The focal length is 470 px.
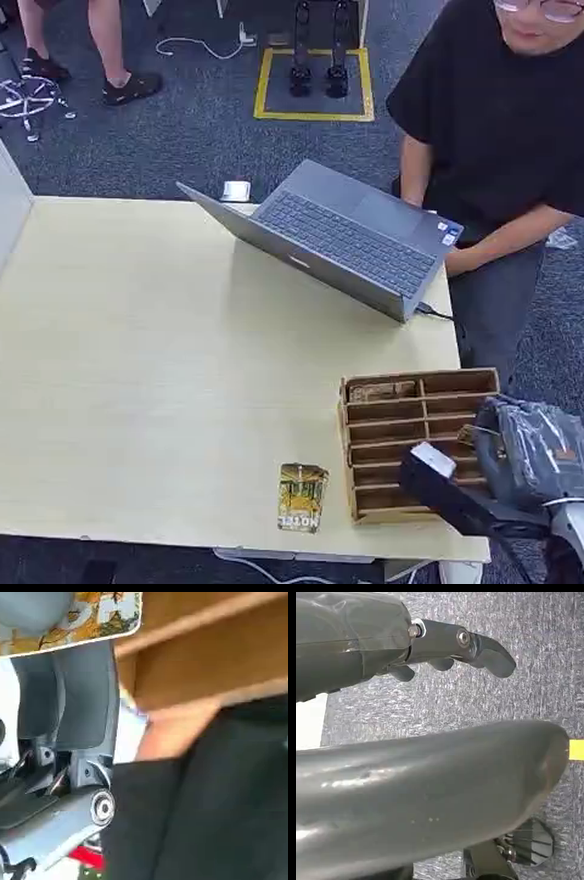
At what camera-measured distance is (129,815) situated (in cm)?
72.8

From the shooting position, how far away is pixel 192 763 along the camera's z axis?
28.92 inches

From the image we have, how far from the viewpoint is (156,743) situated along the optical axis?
752mm

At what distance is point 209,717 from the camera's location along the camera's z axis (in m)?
0.76

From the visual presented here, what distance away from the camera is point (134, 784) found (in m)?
0.74

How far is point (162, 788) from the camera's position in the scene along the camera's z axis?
733 mm
